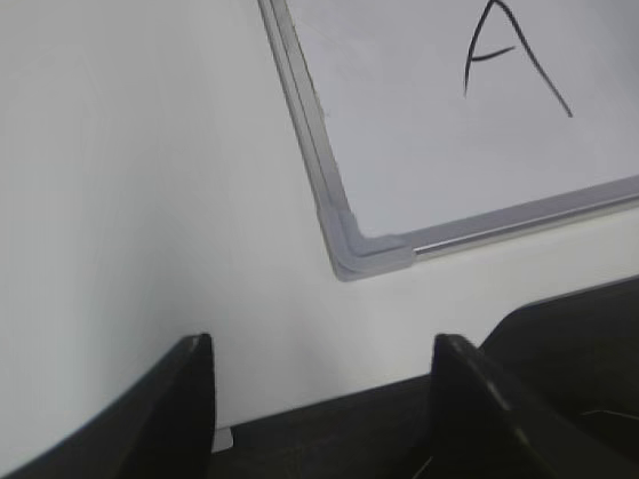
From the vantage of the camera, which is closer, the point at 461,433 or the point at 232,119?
the point at 461,433

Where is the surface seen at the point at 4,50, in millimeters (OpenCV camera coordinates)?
(-234, -140, 411)

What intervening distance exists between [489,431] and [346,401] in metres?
0.251

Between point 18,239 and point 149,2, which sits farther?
point 149,2

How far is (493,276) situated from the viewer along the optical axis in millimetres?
348

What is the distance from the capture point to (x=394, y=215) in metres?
0.355

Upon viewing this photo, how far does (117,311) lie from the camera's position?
1.122 ft

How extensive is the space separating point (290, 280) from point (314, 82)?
142 millimetres

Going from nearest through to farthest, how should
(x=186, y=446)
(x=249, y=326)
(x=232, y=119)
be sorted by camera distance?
(x=186, y=446) < (x=249, y=326) < (x=232, y=119)

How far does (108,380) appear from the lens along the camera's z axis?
32.9 cm

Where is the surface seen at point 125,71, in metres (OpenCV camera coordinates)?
(-0.141, -0.122, 0.402)

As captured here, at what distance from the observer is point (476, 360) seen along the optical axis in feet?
0.340

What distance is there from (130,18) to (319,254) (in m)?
0.235

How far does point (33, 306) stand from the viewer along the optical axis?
0.344 metres

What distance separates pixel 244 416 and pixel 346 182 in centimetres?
15.6

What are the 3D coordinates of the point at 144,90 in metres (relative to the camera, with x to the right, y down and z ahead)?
(-0.125, -0.106, 0.396)

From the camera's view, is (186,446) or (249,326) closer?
(186,446)

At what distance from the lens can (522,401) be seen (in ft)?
0.295

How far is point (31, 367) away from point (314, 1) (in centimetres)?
31.2

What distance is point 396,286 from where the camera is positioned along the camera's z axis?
1.135 ft

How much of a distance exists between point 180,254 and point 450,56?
229mm

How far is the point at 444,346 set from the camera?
0.362 feet

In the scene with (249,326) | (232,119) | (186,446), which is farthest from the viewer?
(232,119)
